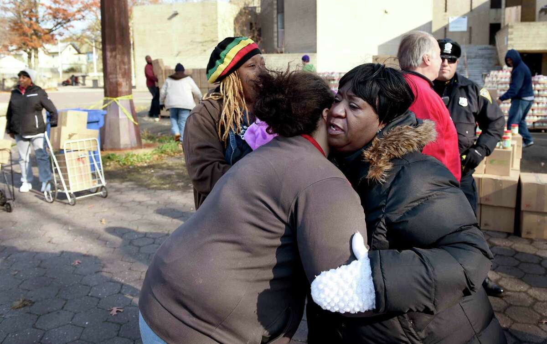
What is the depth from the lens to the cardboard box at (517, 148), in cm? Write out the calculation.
Edge pixels: (518, 133), (518, 158)
Real size across the line of sight: about 32.6 cm
Size in pixels = 158 - 133 = 25 px
Focal length: about 470 px
Depth = focal length * real size / size in pixels = 470 * 32.6 / 25 = 612.9 cm
